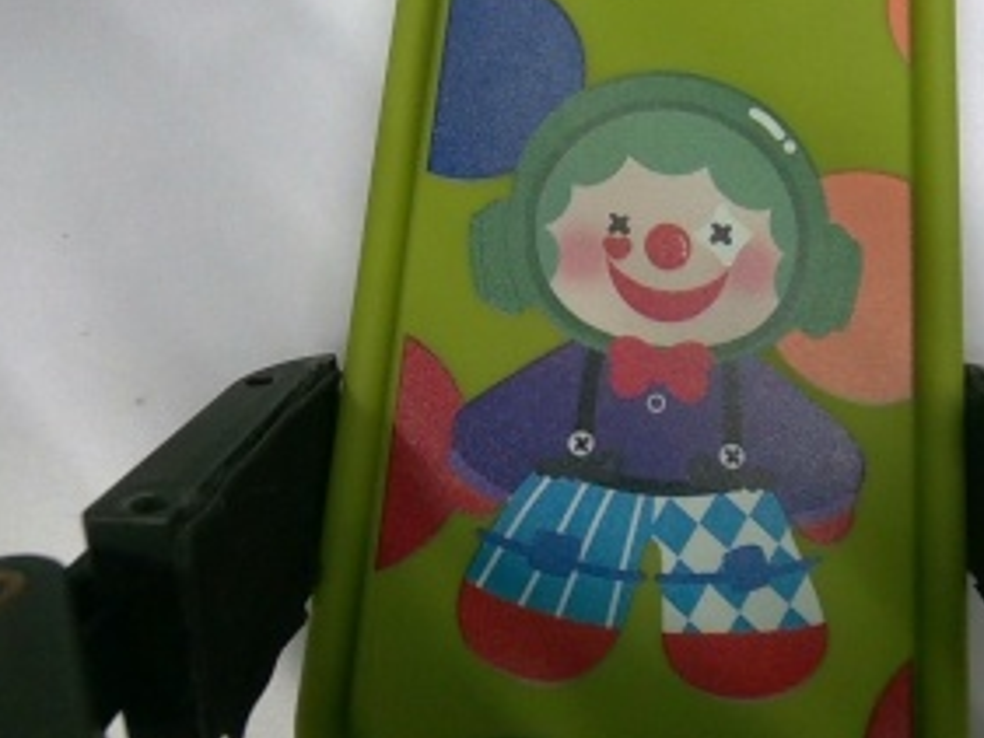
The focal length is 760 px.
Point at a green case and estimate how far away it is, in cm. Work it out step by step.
Pixel: (642, 568)
Edge pixels: (351, 342), (957, 342)
Apparent span = 957 − 351 = 606 px
True span ≈ 6.6 cm
Distance = focal length × true span / apparent span = 760 × 6.6 / 606 = 8.3 cm
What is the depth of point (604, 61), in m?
0.091
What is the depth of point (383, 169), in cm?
8.8
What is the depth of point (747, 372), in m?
0.090
